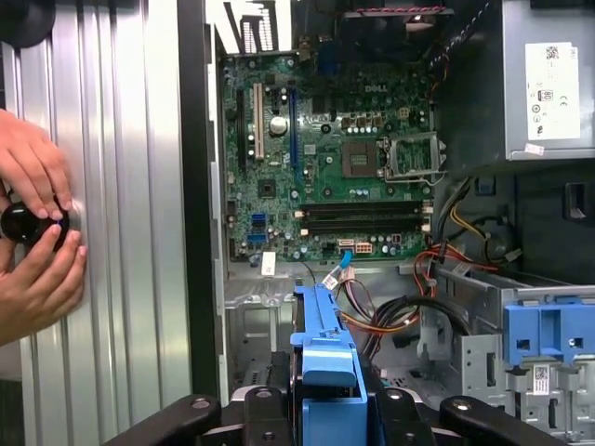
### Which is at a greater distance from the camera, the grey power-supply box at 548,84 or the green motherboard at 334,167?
the green motherboard

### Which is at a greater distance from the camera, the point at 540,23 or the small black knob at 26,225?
the small black knob at 26,225

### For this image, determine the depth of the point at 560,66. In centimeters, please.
29.4 centimeters

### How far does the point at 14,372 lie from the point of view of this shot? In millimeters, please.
490 millimeters

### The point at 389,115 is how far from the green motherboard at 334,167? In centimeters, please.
8.9 centimeters

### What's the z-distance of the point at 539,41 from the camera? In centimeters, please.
29.4 centimeters

